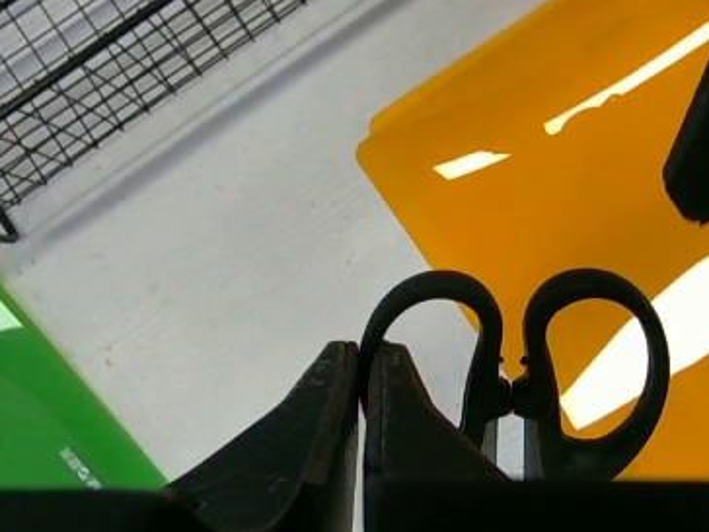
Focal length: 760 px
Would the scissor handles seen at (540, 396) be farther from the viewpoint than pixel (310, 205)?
No
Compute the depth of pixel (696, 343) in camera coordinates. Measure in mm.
Around 334 mm
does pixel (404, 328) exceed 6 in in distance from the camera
Yes
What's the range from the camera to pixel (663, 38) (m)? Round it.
Around 0.34 m
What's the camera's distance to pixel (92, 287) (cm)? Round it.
Around 35 cm
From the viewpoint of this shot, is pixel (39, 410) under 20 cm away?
No
